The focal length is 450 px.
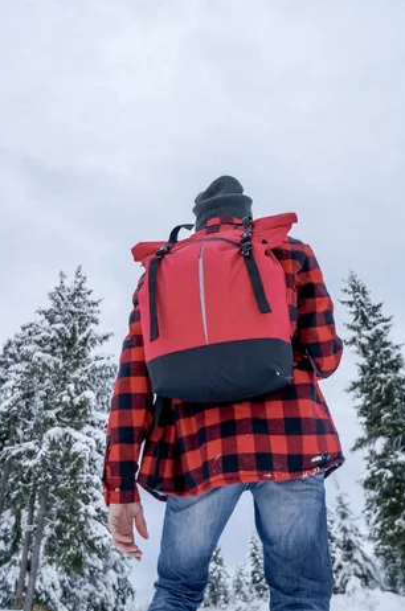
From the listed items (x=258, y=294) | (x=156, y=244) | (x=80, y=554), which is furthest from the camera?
(x=80, y=554)

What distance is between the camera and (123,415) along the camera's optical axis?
2.29 metres

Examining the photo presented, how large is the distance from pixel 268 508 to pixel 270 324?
764 millimetres

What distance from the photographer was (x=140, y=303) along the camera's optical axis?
2.26m

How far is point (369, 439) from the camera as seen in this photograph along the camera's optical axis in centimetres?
1921

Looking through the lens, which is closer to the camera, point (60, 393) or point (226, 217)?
point (226, 217)

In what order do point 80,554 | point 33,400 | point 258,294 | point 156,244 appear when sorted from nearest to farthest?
point 258,294 → point 156,244 → point 80,554 → point 33,400

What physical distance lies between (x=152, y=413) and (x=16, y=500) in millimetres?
19101

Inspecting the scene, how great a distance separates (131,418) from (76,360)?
1781 centimetres

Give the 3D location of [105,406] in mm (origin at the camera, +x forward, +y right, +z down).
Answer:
(19603, -4158, 4319)

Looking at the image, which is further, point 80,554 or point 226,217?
point 80,554

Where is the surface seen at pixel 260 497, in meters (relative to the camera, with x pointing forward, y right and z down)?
(1.96, 0.25, 0.82)

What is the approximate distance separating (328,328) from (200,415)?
76 cm

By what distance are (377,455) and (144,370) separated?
60.9 ft

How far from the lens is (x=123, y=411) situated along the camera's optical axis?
2.29 m

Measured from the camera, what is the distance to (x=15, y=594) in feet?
68.2

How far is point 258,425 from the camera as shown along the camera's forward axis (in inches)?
76.7

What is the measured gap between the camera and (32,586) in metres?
16.4

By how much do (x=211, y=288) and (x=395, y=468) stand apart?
62.2ft

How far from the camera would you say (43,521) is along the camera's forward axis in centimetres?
1757

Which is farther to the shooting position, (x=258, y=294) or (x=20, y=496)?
(x=20, y=496)

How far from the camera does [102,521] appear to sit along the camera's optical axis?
18.8 meters

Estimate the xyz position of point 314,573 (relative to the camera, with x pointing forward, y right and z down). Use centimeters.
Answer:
(181, 44, 105)
